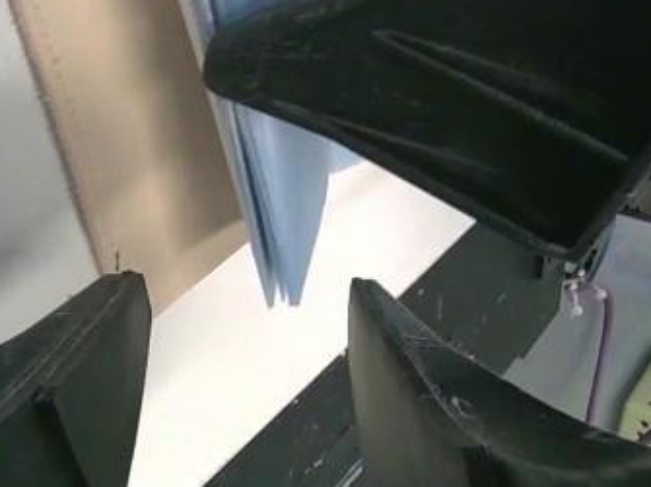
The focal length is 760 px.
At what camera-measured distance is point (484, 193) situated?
0.145m

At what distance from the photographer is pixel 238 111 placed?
0.157 metres

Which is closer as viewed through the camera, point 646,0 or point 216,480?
point 646,0

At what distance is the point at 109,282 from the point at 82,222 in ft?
0.161

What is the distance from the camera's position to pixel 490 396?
8.8cm

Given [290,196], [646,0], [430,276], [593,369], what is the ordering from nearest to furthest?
1. [646,0]
2. [290,196]
3. [430,276]
4. [593,369]

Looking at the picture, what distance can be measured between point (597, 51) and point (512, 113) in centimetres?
1.8

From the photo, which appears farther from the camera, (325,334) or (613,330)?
(613,330)

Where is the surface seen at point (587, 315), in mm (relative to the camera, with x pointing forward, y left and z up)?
(571, -190, -52)

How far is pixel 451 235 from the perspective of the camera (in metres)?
0.351

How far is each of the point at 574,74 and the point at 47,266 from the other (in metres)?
0.118

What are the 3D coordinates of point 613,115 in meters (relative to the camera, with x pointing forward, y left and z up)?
(0.133, -0.049, 0.022)

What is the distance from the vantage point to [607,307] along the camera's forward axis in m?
0.598

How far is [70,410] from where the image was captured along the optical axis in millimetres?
91

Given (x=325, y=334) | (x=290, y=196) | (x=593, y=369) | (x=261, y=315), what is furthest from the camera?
(x=593, y=369)

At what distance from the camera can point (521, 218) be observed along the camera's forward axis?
5.65 inches

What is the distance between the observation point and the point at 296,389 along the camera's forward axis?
279mm

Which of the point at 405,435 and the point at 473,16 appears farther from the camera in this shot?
the point at 473,16

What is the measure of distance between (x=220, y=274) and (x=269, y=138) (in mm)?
70

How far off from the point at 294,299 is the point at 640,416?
0.667 metres

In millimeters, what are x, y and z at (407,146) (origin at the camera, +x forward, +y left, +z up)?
(147, -15, 19)

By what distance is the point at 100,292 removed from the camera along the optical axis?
0.415 ft
